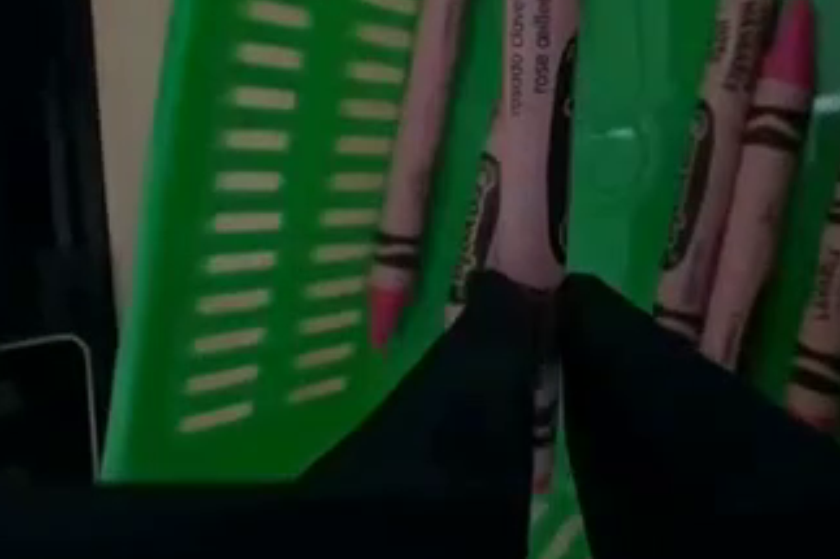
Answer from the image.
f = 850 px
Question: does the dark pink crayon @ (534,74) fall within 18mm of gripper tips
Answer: no

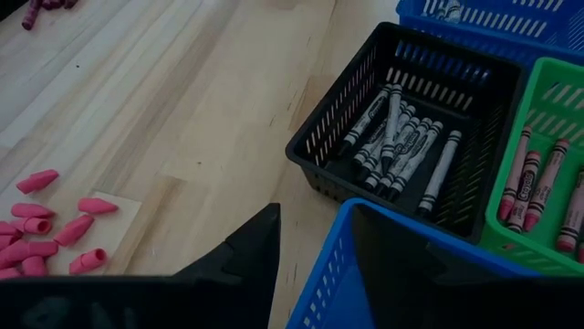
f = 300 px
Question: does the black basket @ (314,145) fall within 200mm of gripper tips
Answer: yes

